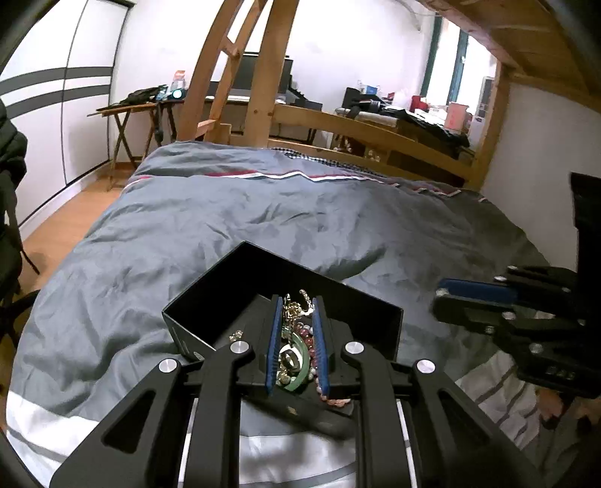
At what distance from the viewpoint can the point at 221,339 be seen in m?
0.208

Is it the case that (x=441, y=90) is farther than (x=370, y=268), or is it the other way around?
(x=441, y=90)

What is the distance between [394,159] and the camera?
0.945 m

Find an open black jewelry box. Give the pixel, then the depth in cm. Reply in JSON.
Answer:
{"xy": [210, 300], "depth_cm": 20.1}

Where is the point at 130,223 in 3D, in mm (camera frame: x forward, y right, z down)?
(283, -255, -39)

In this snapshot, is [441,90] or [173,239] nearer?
[173,239]

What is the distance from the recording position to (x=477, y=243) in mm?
507

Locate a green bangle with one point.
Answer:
(305, 367)

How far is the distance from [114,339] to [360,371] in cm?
21.0

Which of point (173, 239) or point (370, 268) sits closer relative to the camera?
point (173, 239)

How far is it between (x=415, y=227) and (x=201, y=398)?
520 mm

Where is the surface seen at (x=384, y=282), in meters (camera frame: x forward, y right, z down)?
(0.310, 0.122, 0.047)

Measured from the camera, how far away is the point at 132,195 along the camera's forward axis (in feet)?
1.096

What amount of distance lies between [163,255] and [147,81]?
2312 millimetres

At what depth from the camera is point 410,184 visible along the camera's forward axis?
63.3 cm

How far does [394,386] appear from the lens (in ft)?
0.206

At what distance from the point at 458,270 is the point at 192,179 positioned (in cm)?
57.1

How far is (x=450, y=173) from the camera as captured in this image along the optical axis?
0.935m

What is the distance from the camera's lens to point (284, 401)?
0.134 meters
